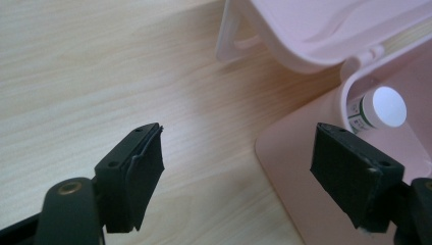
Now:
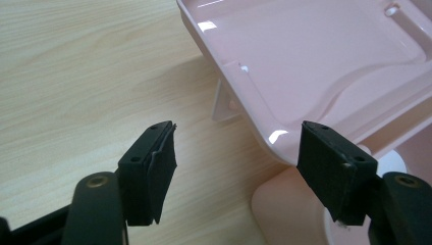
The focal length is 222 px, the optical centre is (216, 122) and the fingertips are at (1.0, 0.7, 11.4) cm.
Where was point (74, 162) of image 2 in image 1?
[74, 103]
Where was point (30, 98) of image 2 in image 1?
[22, 37]
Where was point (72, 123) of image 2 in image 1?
[70, 64]
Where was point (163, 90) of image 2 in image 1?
[164, 36]
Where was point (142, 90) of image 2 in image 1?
[141, 35]
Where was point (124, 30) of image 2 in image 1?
out of view
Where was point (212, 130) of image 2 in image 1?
[215, 76]
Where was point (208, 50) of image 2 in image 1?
out of view
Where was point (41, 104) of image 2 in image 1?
[35, 44]
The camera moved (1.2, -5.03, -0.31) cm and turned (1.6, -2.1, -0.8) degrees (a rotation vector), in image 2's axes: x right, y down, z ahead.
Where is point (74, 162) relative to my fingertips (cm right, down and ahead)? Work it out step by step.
Same point in image 1: (74, 103)
Lens distortion: small
Corrected for the turn = (74, 103) rotated by (-1.6, 2.1, 0.8) degrees = (86, 108)
Shift in y = 108 - 162 = -54 px
Pixels from centre = 108 - 122 = -14 px
Depth = (focal length · move down - pixels from centre · move ahead) / shift = (222 · (-5.03) - (-14) · (-0.31)) / (-54) = (-1116.66 - 4.34) / (-54) = -1121 / (-54) = 20.8 cm
Right of the camera = (x - centre x) · depth / focal length = (74 - 216) · 20.8 / 222 = -13.3 cm
Down from the camera = (y - centre y) · depth / focal length = (162 - 122) · 20.8 / 222 = 3.7 cm
Offset = (right, down, depth) - fingertips = (-13.3, 3.7, 20.8) - (1.0, 0.7, 11.4) = (-14.3, 3.0, 9.4) cm
If I closed now, would that point be between the fingertips? no
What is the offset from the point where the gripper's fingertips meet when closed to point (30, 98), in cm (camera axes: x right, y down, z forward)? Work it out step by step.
Same point in image 1: (22, 37)
Lens distortion: small
Corrected for the turn = (22, 37) rotated by (-1.6, 2.1, 0.8) degrees = (39, 44)
Shift in y = 44 - 98 = -54 px
Pixels from centre = 44 - 122 = -78 px
Depth = (focal length · move down - pixels from centre · move ahead) / shift = (222 · (-5.03) - (-78) · (-0.31)) / (-54) = (-1116.66 - 24.18) / (-54) = -1140.84 / (-54) = 21.1 cm
Right of the camera ≈ -17.9 cm
Down from the camera ≈ -2.3 cm
Offset = (right, down, depth) - fingertips = (-17.9, -2.3, 21.1) - (1.0, 0.7, 11.4) = (-18.9, -3.0, 9.7) cm
If I closed now, would that point be between the fingertips? no
